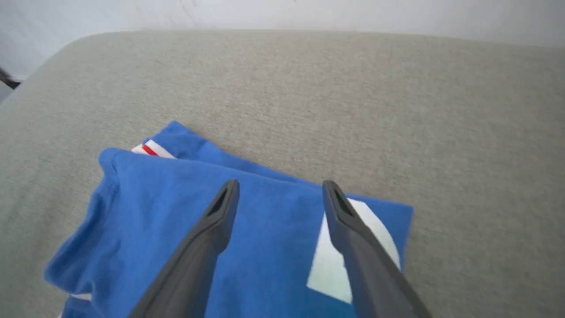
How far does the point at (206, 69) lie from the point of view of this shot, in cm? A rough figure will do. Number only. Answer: 30
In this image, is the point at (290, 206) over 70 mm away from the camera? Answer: Yes.
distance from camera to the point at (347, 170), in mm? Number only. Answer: 182
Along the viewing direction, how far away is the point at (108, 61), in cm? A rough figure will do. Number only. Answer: 37
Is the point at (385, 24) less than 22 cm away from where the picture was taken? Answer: No.
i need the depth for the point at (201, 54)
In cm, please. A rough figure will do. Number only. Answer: 33
